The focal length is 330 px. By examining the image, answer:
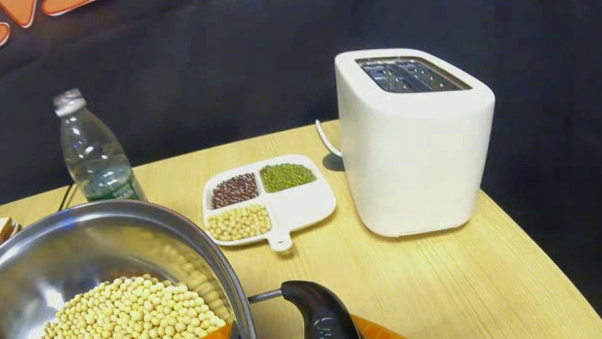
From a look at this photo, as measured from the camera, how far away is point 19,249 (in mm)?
162

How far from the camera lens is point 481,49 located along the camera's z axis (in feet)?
1.851

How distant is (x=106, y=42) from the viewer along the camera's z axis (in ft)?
1.501

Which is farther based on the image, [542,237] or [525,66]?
[542,237]

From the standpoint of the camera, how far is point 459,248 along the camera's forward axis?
27.6cm

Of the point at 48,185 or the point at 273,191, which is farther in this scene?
the point at 48,185

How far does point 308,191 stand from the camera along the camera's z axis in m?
0.374

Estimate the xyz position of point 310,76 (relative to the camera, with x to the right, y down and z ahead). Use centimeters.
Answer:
(1.9, -20.3, 59.2)

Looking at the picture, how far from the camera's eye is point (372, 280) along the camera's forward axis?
26.4 cm

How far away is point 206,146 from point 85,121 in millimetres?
376

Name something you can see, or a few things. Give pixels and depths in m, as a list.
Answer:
- white toaster [415, 139]: 0.235 m

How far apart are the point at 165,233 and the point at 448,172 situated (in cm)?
22.4

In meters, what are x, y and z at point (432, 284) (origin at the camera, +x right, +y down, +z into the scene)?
(0.116, 0.112, 0.247)

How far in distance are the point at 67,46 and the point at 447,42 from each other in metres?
0.761

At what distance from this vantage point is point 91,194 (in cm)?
25.8

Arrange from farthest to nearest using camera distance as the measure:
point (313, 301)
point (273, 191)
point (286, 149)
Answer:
point (286, 149) → point (273, 191) → point (313, 301)

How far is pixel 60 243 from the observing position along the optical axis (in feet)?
0.602

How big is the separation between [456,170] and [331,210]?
14.2cm
